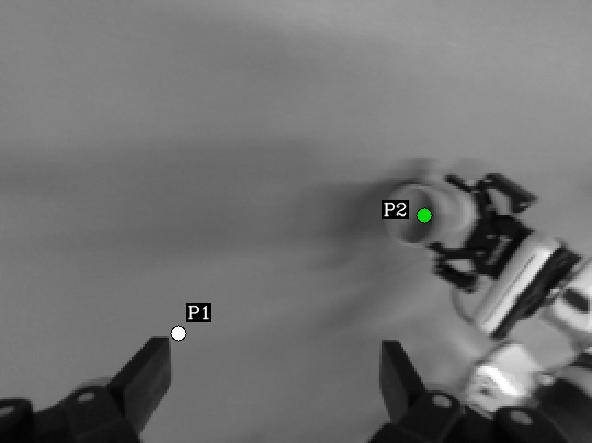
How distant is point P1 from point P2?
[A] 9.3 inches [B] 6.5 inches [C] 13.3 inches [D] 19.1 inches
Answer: [C] 13.3 inches
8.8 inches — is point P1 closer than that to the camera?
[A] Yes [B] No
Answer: [B] No
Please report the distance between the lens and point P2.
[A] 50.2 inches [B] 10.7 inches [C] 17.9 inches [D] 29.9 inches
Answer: [C] 17.9 inches
